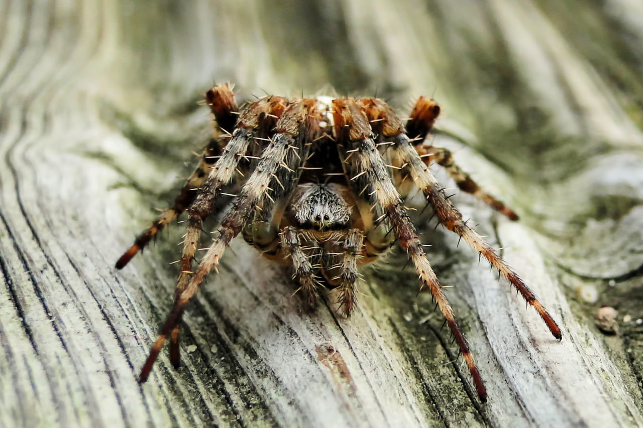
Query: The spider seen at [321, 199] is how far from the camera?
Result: 3.9 cm.
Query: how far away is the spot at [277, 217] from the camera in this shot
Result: 4.1 cm.
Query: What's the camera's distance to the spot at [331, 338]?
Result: 3.7 cm.
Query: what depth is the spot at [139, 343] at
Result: 3.6 cm.
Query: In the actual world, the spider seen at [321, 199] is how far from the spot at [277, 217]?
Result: 0.3 cm.
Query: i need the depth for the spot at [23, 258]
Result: 4.0 cm.
